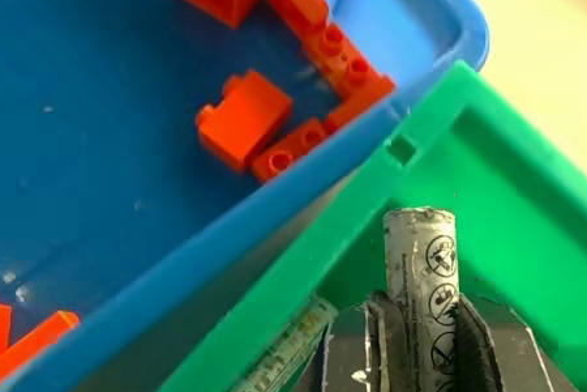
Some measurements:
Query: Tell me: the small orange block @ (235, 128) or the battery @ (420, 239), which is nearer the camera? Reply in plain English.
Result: The battery, it seems.
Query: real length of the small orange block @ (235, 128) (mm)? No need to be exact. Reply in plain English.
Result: I make the small orange block @ (235, 128) about 33 millimeters.
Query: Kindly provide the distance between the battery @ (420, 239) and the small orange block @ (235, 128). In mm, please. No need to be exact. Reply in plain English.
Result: Roughly 115 millimeters in a straight line.
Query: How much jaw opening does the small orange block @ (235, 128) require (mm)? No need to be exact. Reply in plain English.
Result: Something like 21 millimeters.
